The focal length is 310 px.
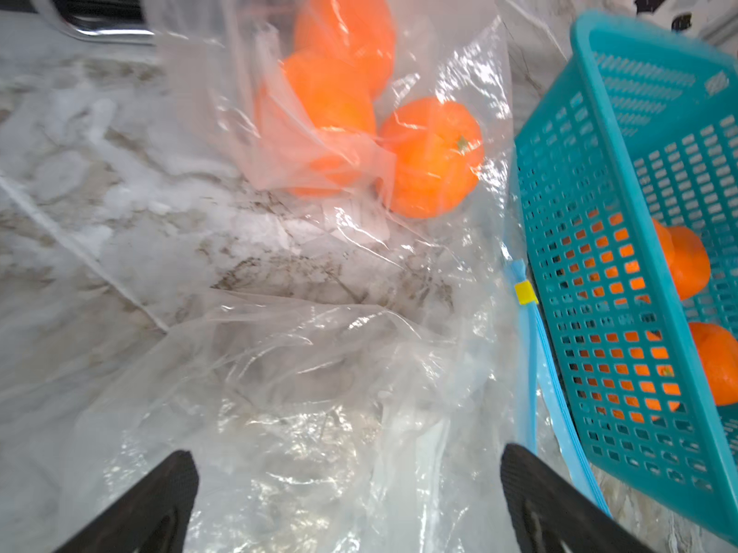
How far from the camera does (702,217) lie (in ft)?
1.153

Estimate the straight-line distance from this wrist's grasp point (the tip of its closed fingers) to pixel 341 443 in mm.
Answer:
111

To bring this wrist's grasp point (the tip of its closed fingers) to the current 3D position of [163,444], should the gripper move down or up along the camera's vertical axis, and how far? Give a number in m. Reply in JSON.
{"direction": "down", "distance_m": 0.031}

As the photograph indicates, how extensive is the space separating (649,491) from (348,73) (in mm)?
319

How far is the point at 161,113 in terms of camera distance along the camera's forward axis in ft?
0.645

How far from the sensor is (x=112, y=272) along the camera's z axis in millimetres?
165

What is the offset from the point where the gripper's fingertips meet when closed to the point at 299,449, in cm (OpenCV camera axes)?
(-3.6, 4.4, 8.9)

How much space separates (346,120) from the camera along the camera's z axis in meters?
0.177

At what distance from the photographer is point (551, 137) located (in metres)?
0.257

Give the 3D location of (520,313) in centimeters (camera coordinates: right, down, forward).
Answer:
(13.0, 3.1, 27.8)

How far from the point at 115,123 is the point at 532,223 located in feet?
1.055

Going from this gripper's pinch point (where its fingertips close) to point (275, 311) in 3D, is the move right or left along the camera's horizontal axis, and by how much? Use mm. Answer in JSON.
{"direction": "left", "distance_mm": 55}

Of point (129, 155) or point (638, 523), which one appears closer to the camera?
point (129, 155)

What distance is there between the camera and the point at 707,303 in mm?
350

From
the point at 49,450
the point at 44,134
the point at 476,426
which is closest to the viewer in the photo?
the point at 49,450

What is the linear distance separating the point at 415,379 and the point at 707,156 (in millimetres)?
381

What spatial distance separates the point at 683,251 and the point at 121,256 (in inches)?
17.45

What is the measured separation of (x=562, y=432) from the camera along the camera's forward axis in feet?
0.824

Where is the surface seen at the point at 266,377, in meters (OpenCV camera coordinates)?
(-0.063, 0.059, 0.184)

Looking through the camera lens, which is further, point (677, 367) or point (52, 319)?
point (677, 367)

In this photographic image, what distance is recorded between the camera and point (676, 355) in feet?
0.607

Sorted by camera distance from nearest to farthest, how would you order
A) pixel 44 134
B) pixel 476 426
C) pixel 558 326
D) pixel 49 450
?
pixel 49 450 < pixel 44 134 < pixel 476 426 < pixel 558 326

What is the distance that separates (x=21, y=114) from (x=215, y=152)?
101 millimetres

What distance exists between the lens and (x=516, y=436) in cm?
24.9

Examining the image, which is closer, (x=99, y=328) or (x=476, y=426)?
(x=99, y=328)

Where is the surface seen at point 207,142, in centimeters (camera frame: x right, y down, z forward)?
(-10.9, -8.3, 20.4)

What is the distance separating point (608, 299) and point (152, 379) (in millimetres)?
296
